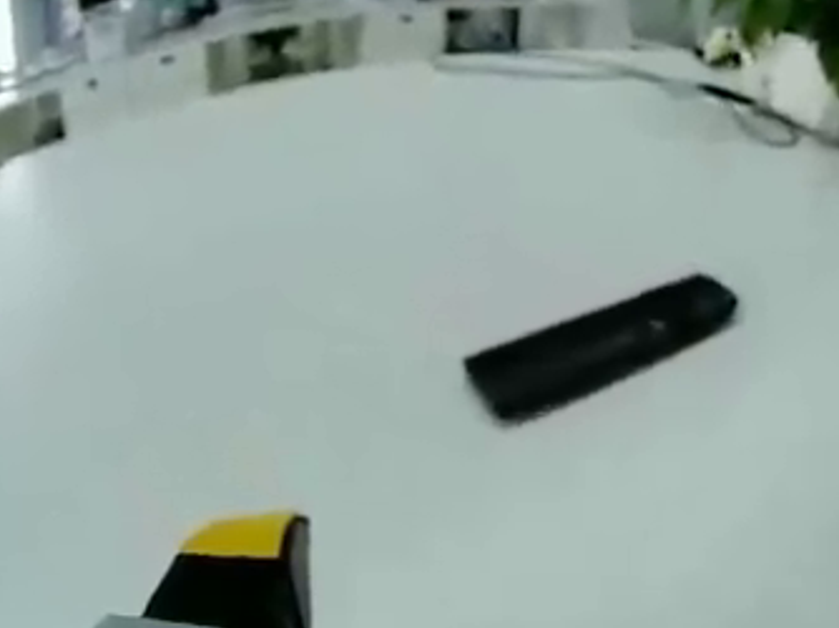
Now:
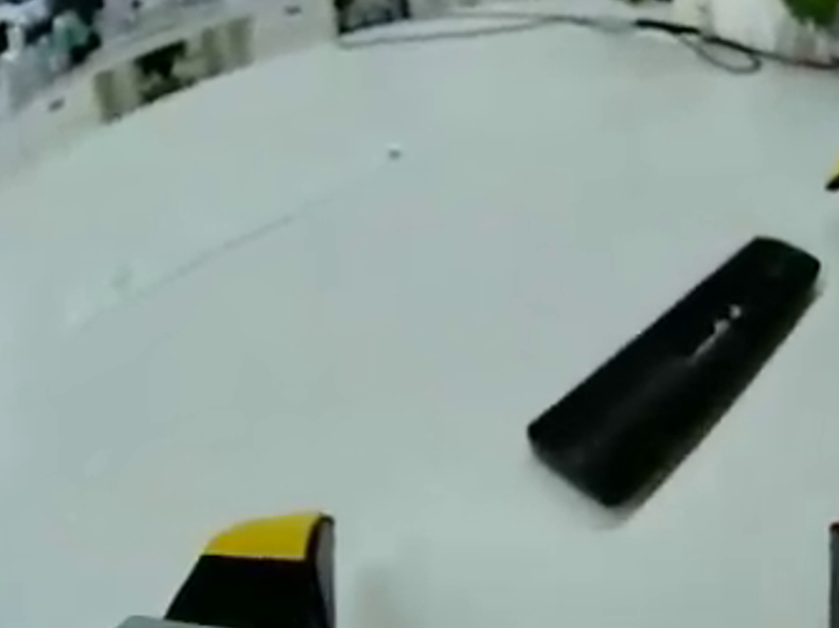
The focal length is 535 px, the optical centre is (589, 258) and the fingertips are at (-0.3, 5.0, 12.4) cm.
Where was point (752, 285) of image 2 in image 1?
[675, 308]
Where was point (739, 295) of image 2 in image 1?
[664, 317]
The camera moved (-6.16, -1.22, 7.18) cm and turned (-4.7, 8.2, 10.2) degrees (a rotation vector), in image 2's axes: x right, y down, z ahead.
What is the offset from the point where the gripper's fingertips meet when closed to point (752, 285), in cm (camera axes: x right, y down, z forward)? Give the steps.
Same point in image 1: (675, 308)
Lens distortion: small
Corrected for the turn = (675, 308) rotated by (4.7, -8.2, -10.2) degrees = (601, 255)
Disparity in x = 601 - 752 = -151 px
Pixels from centre = 601 - 589 = 12 px
Depth = (focal length · move right - pixels from centre · move ahead) / disparity = (535 · (-6.16) - 12 · 7.18) / (-151) = (-3295.6 - 86.16) / (-151) = -3381.76 / (-151) = 22.4 cm
Right of the camera ≈ 7.1 cm
Down from the camera ≈ 1.2 cm
From the fingertips = (right, down, depth) - fingertips = (7.1, 1.2, 22.4) - (-0.3, 5.0, 12.4) = (7.4, -3.8, 10.0) cm
Is that point where the fingertips would close? no
